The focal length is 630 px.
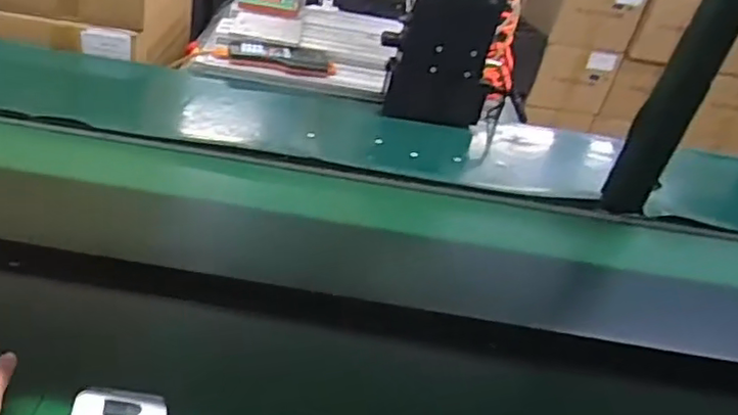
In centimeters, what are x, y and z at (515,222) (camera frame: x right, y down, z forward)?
(25.2, 2.9, 122.0)

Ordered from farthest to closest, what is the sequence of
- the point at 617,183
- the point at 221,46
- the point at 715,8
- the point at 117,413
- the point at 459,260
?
the point at 221,46, the point at 459,260, the point at 617,183, the point at 715,8, the point at 117,413

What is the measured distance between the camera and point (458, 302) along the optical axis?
122.0cm

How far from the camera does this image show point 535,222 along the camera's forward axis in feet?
3.947

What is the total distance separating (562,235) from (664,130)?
255mm

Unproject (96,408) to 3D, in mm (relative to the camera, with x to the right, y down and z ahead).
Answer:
(-221, 163, 474)

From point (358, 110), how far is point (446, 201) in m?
0.243

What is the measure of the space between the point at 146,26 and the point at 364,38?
0.559 metres

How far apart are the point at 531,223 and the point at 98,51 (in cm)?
90.8

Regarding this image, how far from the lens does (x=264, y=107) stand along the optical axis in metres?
1.162

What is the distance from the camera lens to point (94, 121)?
1273 mm

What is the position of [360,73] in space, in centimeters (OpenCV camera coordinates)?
(-2.9, -27.9, 136.1)

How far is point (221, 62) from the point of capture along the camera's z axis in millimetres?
1259

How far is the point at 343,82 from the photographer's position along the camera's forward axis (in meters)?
1.310

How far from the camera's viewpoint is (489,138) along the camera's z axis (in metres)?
1.373

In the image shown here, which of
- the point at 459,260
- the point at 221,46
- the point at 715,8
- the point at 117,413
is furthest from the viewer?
the point at 221,46

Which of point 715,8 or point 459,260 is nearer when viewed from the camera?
point 715,8

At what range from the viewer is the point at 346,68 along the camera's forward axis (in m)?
1.373

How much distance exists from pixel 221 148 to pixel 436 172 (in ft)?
1.133

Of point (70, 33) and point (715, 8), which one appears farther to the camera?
point (70, 33)

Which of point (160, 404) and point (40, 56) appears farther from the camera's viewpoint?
point (40, 56)

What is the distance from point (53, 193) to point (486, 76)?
828mm

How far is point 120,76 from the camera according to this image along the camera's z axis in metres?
1.259
